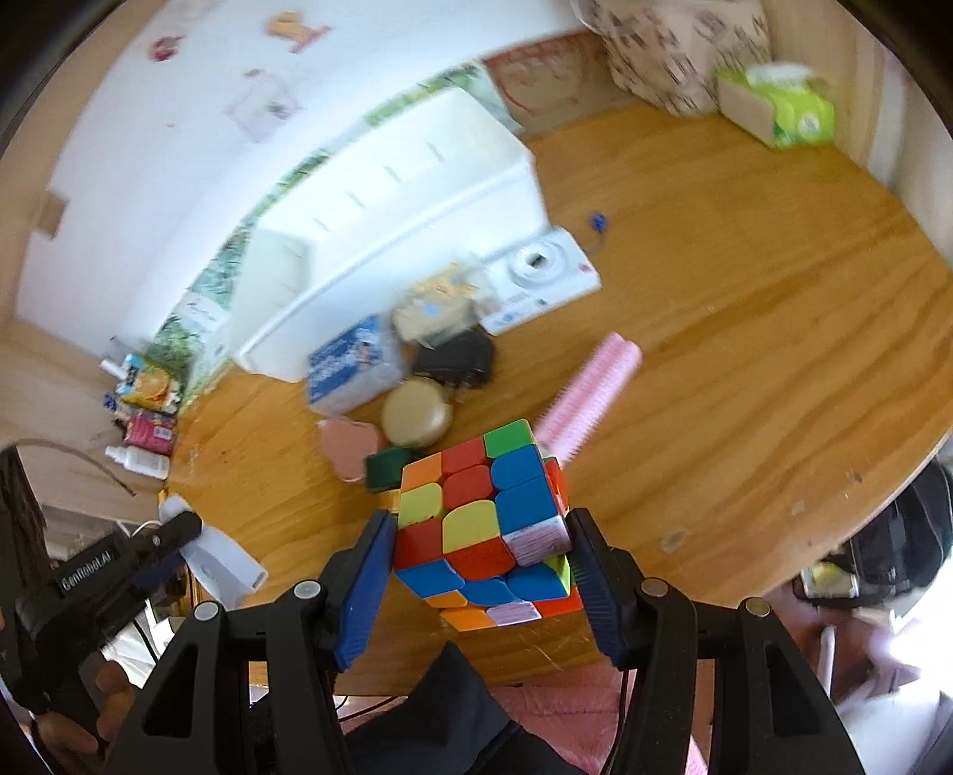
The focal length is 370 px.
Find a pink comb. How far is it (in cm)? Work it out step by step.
Pixel: (584, 402)
Edge pixels: (569, 384), (606, 411)
Size in the image = sqrt((606 - 569)^2 + (411 - 384)^2) = 46 px
Physical size ≈ 2.7 cm
Depth = focal length * physical size / size in the image = 370 * 2.7 / 46 = 21.7 cm
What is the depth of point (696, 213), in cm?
23.0
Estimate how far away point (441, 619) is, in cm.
22.4
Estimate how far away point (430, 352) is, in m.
0.255
